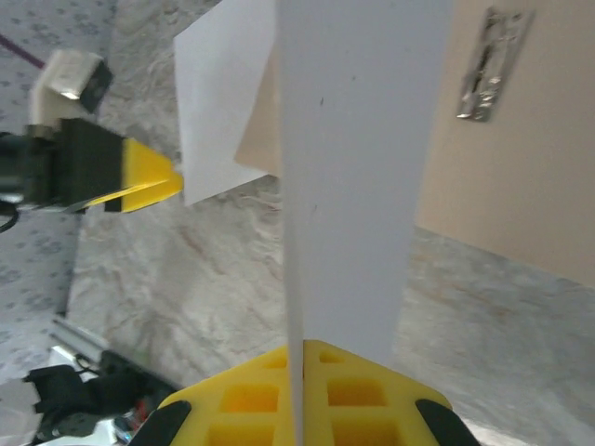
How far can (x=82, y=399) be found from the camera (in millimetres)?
467

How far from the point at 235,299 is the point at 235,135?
221 mm

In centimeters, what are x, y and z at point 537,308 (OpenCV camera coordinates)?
(18.8, 6.7, 28.3)

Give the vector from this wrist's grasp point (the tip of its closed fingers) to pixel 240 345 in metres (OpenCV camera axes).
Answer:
(-0.074, 0.117, 0.360)

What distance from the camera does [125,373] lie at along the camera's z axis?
560 mm

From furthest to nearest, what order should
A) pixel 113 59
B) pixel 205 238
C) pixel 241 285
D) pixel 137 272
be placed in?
pixel 113 59 → pixel 137 272 → pixel 205 238 → pixel 241 285

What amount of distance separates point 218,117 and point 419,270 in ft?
1.156

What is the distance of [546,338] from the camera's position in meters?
0.278

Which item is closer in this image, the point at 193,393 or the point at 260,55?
the point at 193,393

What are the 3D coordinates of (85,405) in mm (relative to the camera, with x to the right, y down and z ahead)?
(-278, 237, 468)

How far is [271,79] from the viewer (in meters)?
0.470

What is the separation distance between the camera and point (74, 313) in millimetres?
700

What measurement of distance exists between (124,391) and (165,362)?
0.074 m

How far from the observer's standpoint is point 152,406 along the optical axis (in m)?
0.526

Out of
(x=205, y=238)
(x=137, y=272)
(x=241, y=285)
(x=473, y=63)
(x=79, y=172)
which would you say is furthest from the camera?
(x=137, y=272)

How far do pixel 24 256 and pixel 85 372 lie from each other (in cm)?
25.4

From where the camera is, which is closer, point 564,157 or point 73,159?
point 73,159

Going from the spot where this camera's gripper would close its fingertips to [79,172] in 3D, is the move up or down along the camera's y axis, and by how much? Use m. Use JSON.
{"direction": "up", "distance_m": 0.070}

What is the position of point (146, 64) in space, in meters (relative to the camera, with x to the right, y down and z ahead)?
(-0.275, -0.287, 0.649)

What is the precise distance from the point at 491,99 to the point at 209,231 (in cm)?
37.0

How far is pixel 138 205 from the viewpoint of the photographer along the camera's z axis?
0.347 m

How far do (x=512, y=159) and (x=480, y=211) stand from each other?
0.050m

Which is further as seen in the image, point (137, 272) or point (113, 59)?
point (113, 59)

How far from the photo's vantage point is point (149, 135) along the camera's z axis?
0.619 meters

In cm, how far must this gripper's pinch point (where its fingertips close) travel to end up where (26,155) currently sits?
25.6

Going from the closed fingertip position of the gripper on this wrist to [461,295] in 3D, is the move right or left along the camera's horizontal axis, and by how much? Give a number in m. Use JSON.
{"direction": "right", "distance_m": 0.141}

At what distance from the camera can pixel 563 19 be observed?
0.293 m
